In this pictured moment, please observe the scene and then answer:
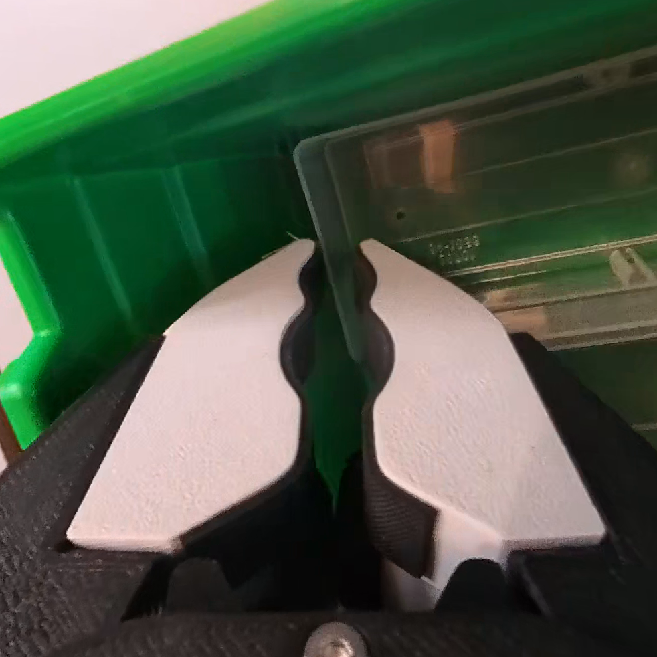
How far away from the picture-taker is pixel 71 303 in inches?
3.65

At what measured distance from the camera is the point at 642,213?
137 millimetres

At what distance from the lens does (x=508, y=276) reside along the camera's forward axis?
15.4 centimetres

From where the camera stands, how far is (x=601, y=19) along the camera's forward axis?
0.071m

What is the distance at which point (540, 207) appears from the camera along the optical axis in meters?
0.144
